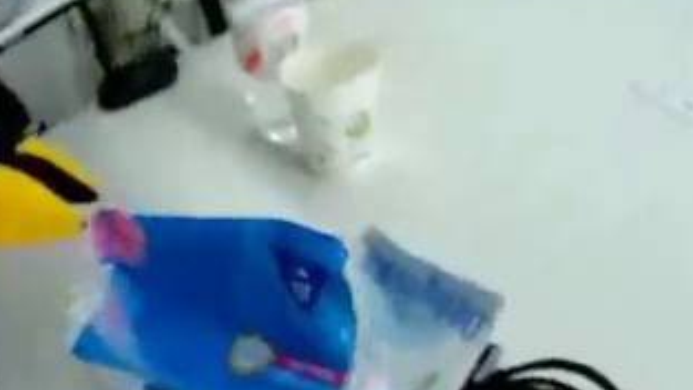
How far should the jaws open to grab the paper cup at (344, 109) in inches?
Roughly 2.1 in.

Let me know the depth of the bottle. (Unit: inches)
The camera is 11.6 in from the bottle.

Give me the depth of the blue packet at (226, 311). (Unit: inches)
It's about 5.5 in away.

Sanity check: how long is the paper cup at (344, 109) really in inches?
Estimated 3.5 in.

